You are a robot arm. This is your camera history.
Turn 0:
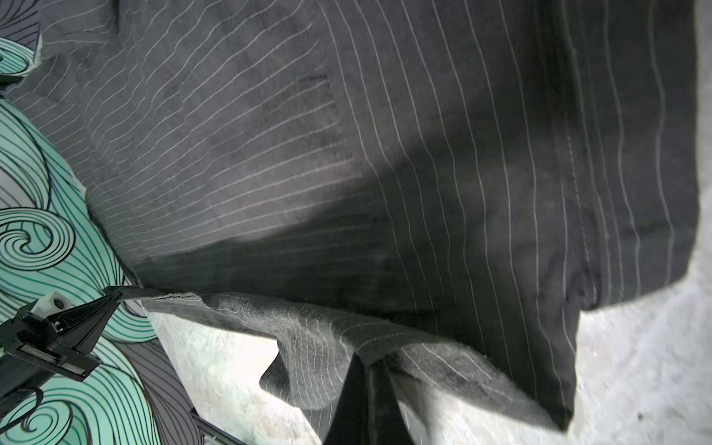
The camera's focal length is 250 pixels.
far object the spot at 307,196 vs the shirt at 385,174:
The spot at 307,196.
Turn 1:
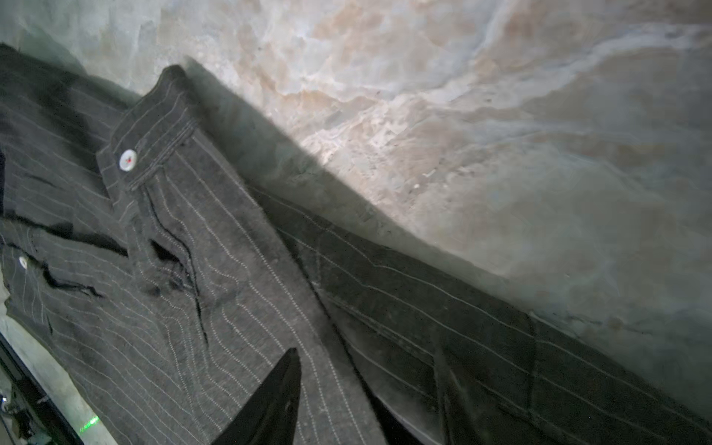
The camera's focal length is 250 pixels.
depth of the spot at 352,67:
12 cm.
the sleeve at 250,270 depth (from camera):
12 cm.
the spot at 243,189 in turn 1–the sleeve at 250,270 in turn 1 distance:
4 cm.
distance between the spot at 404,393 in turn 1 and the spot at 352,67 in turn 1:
13 cm.
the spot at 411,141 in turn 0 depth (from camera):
15 cm.
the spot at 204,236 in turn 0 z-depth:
29 cm.
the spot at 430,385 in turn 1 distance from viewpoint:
9 cm.
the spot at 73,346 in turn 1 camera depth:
23 cm.
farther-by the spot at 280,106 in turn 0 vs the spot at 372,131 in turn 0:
3 cm.
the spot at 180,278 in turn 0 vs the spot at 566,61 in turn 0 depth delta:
27 cm.
